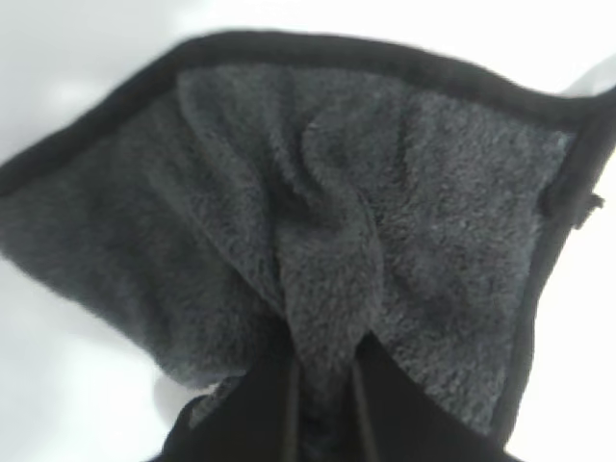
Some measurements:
Q: Find the distance between the spot at pixel <368, 26> and the camera.
A: roughly 0.126 m
Q: Tell me the distance from the camera to the spot at pixel <415, 166>.
A: roughly 0.133 m
Q: Is the spot at pixel <121, 371> less than 0.2 m from the camera? (Y/N)
A: Y
Q: Please verify whether the lens is less than 0.28 m from the spot at pixel <289, 17>. (Y/N)
A: Y
Q: the depth at the spot at pixel <422, 179>?
A: roughly 0.133 m
